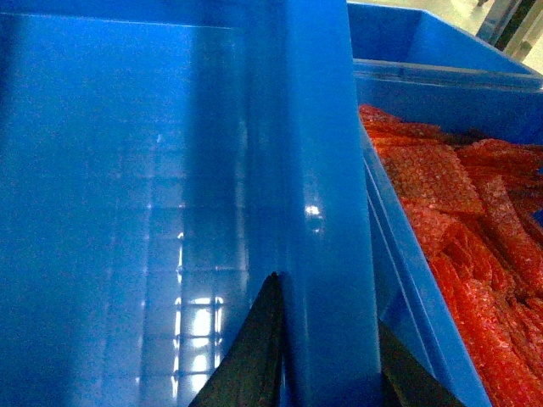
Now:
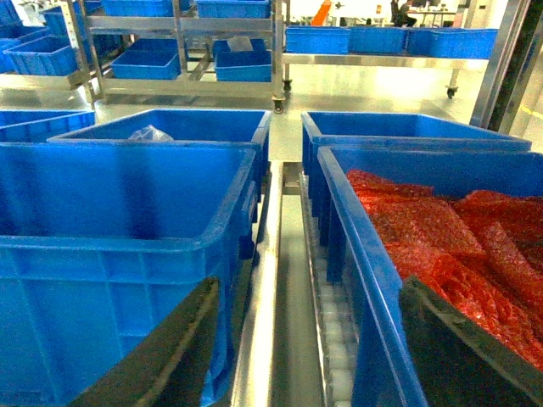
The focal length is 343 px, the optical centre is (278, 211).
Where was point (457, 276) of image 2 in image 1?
[460, 241]
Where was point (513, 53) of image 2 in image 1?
out of view
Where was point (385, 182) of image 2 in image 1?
[394, 120]
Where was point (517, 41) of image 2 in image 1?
out of view
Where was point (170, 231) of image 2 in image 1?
hidden
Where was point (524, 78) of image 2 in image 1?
out of view
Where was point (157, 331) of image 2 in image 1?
on the gripper
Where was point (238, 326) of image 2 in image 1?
hidden
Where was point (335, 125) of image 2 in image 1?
hidden
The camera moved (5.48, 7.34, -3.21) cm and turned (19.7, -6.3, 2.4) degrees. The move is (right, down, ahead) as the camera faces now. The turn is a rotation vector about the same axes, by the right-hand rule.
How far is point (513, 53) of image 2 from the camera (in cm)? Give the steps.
Match in image 1: out of view, so can't triangulate
Estimated depth ≈ 71.4 cm
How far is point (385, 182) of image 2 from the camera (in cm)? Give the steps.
Match in image 1: (394, 120)
Lens distortion: small
Corrected for the turn = (394, 120) rotated by (-19.7, 6.3, -2.4) degrees = (432, 233)
Shift in y = 233 - 182 = 51 px
Pixels from centre = 233 - 211 = 22 px
Depth = (focal length × move down - pixels from centre × move ahead) / shift = (343 × 7.34 - 22 × (-3.21)) / 51 = (2517.62 - (-70.62)) / 51 = 2588.24 / 51 = 50.7 cm
